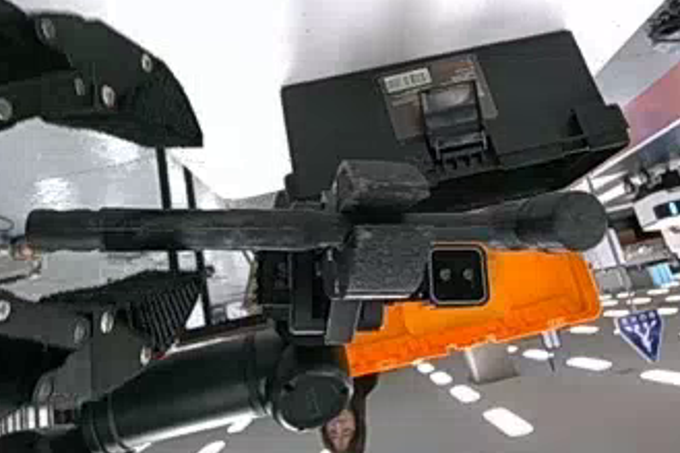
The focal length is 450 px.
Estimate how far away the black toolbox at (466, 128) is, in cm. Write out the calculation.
Actual size ≈ 32.9 cm
Edge pixels: (293, 164), (603, 101)
Size in the image = sqrt((603 - 293)^2 + (164 - 101)^2) = 316 px
Depth = focal length * actual size / size in the image = 450 * 32.9 / 316 = 46.9 cm
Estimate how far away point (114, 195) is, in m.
2.647
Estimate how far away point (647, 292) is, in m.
7.740
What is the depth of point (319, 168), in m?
0.449
